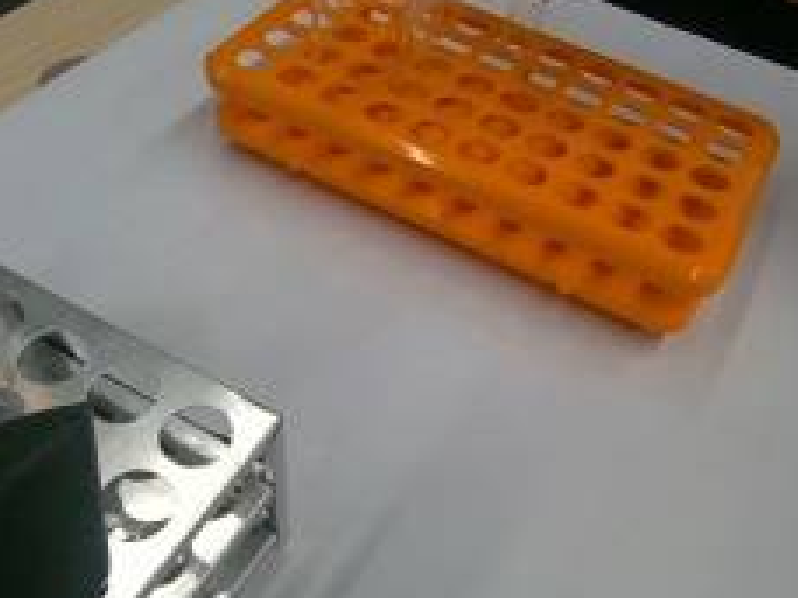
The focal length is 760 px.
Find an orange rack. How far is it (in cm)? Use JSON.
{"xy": [558, 159], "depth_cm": 31.9}
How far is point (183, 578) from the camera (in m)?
0.203
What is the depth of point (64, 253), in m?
0.325
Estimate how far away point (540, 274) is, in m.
0.323
